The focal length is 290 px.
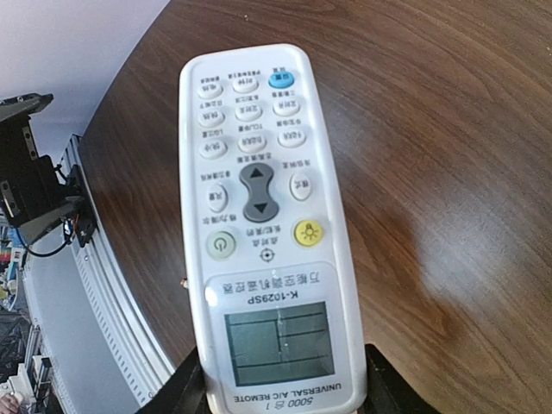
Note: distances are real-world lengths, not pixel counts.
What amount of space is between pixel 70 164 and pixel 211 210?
0.693 metres

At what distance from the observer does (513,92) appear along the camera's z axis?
191mm

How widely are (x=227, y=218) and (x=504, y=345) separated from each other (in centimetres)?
24.1

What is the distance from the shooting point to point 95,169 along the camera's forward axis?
493 mm

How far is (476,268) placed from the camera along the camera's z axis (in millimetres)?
194

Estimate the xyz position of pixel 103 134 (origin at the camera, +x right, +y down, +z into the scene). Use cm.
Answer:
(-35.4, -14.0, 50.1)

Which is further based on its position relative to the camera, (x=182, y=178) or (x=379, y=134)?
(x=379, y=134)

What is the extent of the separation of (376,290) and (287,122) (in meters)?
0.188

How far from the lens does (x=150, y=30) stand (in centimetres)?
49.3

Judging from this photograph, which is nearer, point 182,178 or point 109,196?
point 182,178

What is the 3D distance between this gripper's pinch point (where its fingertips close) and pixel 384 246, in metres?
0.166

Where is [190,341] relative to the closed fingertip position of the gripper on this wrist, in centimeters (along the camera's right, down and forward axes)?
(-11.0, 10.9, 22.4)

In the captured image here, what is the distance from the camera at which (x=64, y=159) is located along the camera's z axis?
0.602 metres

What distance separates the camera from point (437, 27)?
0.231m

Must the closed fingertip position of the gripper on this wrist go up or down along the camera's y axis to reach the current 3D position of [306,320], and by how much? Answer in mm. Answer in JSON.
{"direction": "up", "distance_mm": 23}

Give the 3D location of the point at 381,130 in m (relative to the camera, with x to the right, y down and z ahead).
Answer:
(0.092, -0.067, 0.248)

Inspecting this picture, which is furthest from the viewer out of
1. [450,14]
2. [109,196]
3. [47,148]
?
[47,148]

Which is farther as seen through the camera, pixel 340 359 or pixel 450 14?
pixel 450 14

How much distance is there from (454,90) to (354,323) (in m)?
0.241

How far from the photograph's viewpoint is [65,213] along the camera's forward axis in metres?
0.204

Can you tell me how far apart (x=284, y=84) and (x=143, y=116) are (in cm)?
42.1

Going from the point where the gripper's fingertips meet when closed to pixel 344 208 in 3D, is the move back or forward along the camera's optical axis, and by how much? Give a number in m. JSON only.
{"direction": "forward", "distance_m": 0.163}

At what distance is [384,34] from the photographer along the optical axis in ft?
0.846

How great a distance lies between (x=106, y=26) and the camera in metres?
0.462

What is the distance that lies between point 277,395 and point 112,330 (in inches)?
17.79

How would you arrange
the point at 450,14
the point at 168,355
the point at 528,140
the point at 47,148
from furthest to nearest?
the point at 47,148
the point at 168,355
the point at 450,14
the point at 528,140

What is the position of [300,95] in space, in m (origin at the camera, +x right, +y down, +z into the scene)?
(0.007, -0.037, 0.093)
